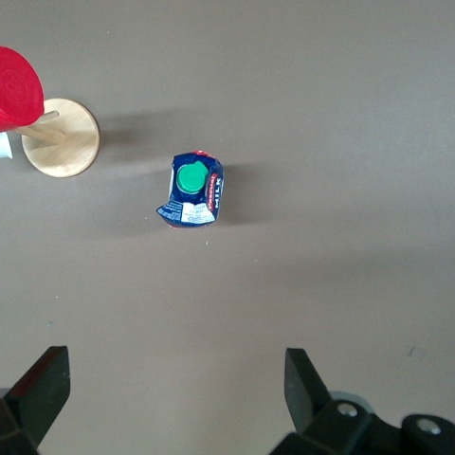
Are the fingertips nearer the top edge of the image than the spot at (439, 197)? no
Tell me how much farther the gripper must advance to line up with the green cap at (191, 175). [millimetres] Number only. 254
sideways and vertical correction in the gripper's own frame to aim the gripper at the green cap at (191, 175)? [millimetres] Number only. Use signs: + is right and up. [1, 102]
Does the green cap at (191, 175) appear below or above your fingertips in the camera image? above
